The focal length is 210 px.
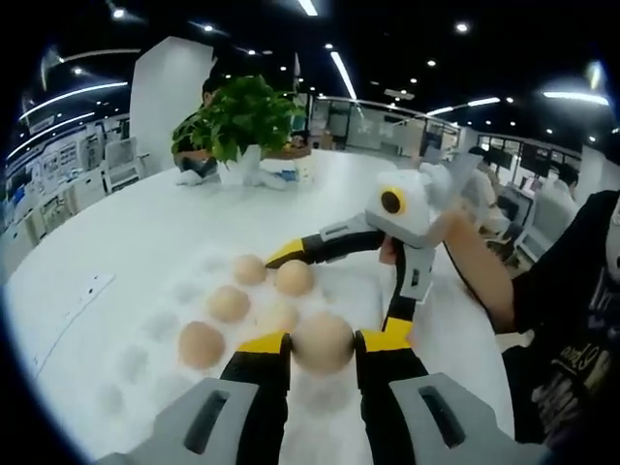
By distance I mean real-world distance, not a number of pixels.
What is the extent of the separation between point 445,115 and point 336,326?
253.14 inches

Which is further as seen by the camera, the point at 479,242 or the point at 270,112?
the point at 270,112

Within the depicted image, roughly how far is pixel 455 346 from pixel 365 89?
5935mm

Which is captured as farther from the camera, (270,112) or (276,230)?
(270,112)

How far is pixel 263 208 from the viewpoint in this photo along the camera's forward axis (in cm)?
46.1

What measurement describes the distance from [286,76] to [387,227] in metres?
5.08

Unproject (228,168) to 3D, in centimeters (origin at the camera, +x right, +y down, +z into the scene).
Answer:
(-26.6, -20.2, 54.5)

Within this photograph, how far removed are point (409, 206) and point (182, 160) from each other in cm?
77.5

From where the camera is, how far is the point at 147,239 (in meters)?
0.30

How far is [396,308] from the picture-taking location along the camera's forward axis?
15.1 centimetres

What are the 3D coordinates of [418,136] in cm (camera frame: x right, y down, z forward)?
(280.7, -280.4, 477.5)

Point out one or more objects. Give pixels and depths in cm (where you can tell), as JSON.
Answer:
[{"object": "potted plant", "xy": [243, 116], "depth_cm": 42.2}, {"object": "white moulded egg tray", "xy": [145, 358]}, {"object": "large white table", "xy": [145, 223], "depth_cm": 35.0}, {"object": "flat sheet", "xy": [72, 311]}, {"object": "tan egg", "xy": [323, 344], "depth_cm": 9.9}]

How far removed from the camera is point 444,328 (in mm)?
204

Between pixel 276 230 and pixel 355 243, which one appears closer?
pixel 355 243

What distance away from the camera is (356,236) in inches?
9.02

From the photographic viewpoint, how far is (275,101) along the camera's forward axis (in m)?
0.47

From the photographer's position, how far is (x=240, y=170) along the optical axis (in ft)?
1.83

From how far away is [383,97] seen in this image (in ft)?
14.57
